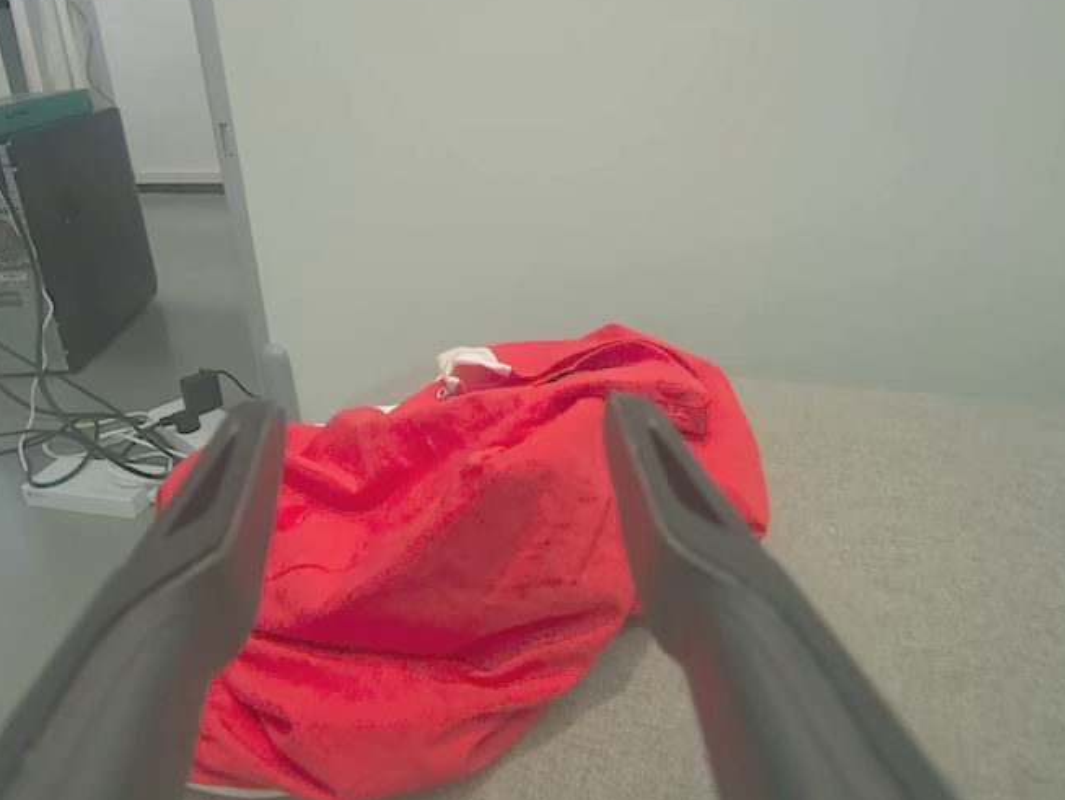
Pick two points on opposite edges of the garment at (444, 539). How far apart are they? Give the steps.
True size ≈ 12.8 cm
Endpoints: (393, 410), (522, 734)
Size in pixels = √((522 - 393)² + (734 - 410)²) = 349 px
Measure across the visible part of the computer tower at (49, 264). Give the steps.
True size ≈ 47.8 cm
Endpoints: (15, 132), (76, 369)
Size in pixels = √((76 - 15)² + (369 - 132)²) = 245 px
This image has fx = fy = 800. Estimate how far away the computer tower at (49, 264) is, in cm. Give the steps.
Distance = focal length × true size / size in pixels = 800 × 47.8 / 245 = 156.1 cm
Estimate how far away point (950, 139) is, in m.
0.652
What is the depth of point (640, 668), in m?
0.286
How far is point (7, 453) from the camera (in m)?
1.330
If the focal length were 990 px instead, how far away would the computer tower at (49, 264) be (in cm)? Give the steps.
Distance = focal length × true size / size in pixels = 990 × 47.8 / 245 = 193.2 cm
